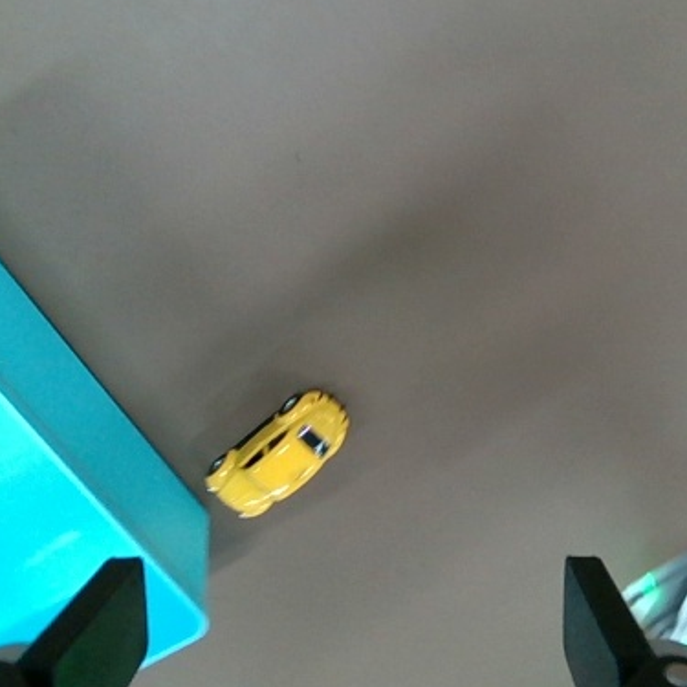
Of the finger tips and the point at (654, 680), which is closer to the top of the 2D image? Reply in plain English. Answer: The finger tips are closer to the top edge than the point at (654, 680).
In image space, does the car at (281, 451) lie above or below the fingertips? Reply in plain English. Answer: In the picture, the car at (281, 451) is above the fingertips.
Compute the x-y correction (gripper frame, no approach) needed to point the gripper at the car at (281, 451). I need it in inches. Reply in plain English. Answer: In gripper coordinates, pointing the fingers straight at the car at (281, 451) calls for a shift of 2.7 inches left and 2.5 inches down.
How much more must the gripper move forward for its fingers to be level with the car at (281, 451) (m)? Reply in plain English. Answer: The remaining forward travel before the fingers are even with the car at (281, 451) is 0.300 meters.
